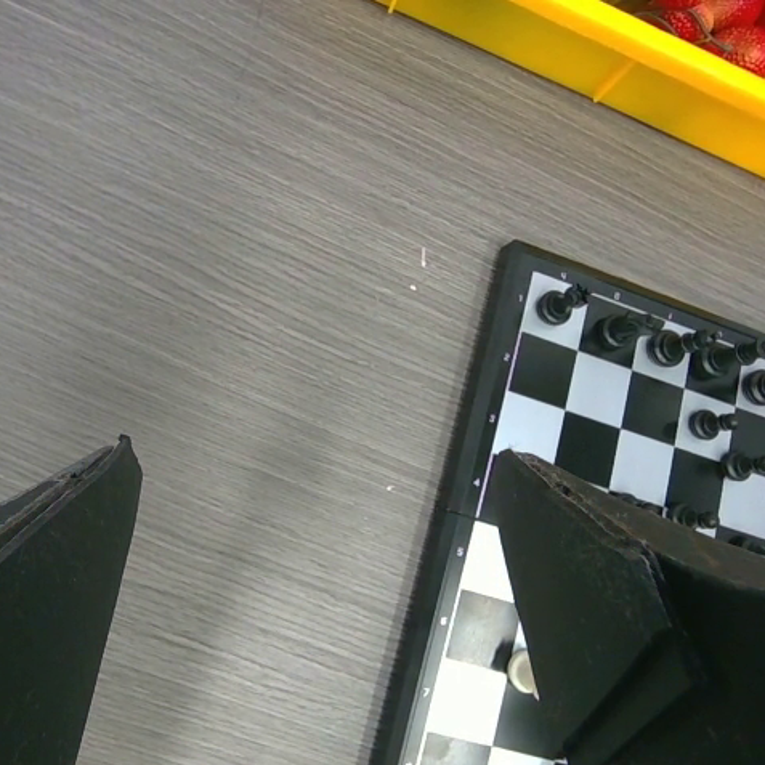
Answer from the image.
If I poke the board at pixel (600,412) on its right side, will it slide toward the centre of the photo? Format: JSON
=> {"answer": "yes"}
Which side of the frame, right or left, is free of the board at pixel (600,412)? Format: JSON
=> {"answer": "left"}
